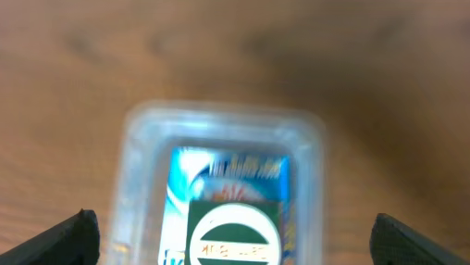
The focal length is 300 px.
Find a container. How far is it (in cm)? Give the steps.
Pixel: (223, 160)
Edges: (114, 197), (322, 199)
Apparent size = sqrt((322 - 114)^2 + (199 - 197)^2) = 208 px
Actual size ≈ 20.1 cm
Distance = focal length * actual size / apparent size = 300 * 20.1 / 208 = 29.0 cm
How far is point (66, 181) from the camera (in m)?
0.300
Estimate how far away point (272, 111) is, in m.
0.306
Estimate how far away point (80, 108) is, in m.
0.316
